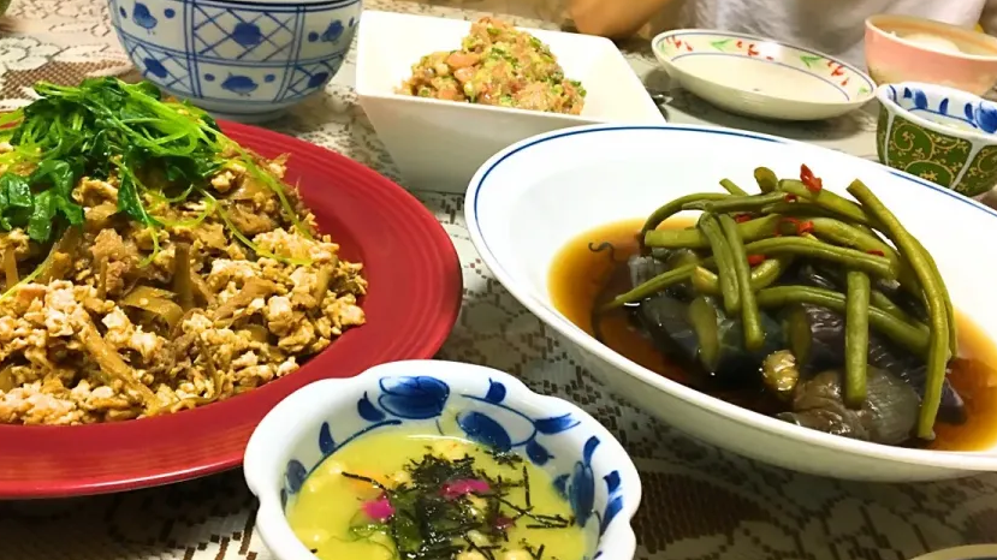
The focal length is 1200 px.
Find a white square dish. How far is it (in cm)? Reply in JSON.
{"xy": [475, 127], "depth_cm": 63.0}
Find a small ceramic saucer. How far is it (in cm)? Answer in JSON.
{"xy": [761, 76], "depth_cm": 88.8}
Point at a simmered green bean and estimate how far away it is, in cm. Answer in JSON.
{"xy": [931, 298], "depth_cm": 51.6}
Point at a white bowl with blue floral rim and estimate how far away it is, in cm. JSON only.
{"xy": [231, 23], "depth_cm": 65.1}
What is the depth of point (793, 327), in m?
0.517
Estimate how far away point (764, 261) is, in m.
0.540
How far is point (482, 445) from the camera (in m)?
0.457
